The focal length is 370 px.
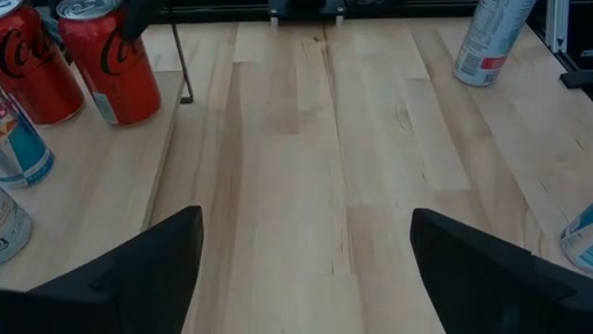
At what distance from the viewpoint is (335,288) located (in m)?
0.326

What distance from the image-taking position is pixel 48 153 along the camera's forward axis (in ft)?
1.154

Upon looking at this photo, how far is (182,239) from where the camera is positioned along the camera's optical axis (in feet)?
0.269

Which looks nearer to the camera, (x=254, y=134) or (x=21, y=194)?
(x=21, y=194)

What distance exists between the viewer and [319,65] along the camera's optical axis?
538mm

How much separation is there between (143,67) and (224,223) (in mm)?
175

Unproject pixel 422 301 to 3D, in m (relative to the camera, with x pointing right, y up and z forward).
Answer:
(0.107, -0.114, 0.319)

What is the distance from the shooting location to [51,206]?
12.79 inches

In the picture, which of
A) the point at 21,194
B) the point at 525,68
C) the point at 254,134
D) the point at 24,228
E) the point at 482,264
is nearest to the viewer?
the point at 482,264

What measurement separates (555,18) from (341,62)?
1.099ft

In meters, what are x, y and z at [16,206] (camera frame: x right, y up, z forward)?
(-0.231, -0.032, 0.296)

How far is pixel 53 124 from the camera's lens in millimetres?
386

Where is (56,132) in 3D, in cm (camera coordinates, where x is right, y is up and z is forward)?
(-25.6, 3.7, 38.4)

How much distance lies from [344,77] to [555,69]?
0.992 feet

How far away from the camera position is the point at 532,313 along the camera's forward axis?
6.8 centimetres

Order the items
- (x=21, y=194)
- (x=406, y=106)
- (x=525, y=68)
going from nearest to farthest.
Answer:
(x=21, y=194)
(x=406, y=106)
(x=525, y=68)

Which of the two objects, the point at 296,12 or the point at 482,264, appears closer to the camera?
the point at 482,264

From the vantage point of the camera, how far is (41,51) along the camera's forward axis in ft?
1.119

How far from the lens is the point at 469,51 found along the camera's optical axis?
484 mm

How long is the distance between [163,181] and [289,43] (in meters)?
0.307

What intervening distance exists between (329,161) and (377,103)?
0.120 m

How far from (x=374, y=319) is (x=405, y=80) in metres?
0.331
